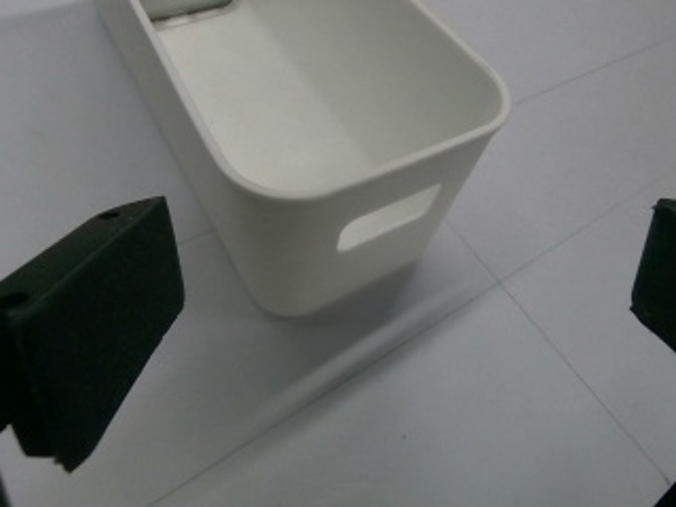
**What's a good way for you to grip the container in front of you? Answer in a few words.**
Pinch its rim or side wall

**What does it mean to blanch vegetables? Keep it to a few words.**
Boil briefly, then chill in ice water

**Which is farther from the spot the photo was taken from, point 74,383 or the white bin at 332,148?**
The white bin at 332,148.

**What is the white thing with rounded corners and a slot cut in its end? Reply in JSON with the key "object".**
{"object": "storage bin"}

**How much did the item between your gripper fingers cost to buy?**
I can't tell its price from a photo.

